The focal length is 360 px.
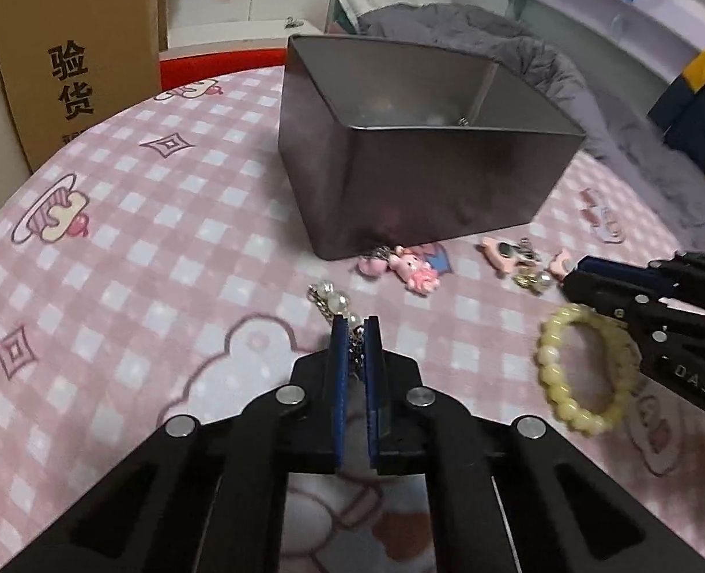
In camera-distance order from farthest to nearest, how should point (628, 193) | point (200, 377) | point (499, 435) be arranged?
point (628, 193) → point (200, 377) → point (499, 435)

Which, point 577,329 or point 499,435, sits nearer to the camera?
point 499,435

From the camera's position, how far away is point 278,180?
0.584 ft

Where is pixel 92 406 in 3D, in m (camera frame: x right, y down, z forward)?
(-0.093, 0.047, 0.099)

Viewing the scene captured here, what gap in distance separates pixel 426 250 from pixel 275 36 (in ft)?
4.400

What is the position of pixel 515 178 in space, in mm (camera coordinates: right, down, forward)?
(79, -50, 153)

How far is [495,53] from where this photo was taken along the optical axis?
3.077ft

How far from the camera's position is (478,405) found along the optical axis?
13.0 cm

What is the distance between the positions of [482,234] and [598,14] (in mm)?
1954

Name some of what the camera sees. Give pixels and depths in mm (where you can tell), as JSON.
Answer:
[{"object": "pink checked cloth", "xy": [134, 251], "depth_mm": 137}, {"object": "dark metal box", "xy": [411, 176], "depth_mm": 128}, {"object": "pearl chain", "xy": [332, 302]}, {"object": "yellow bead bracelet", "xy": [578, 372]}]

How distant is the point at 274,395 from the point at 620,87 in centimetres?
199.3

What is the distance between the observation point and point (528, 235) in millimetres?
193

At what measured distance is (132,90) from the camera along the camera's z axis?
0.695 meters

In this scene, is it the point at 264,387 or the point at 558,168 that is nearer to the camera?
the point at 264,387

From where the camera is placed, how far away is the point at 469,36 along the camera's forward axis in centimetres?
105.8

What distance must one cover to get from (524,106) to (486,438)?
19.4 centimetres

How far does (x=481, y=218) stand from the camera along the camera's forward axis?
0.563 ft

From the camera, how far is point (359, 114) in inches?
7.88
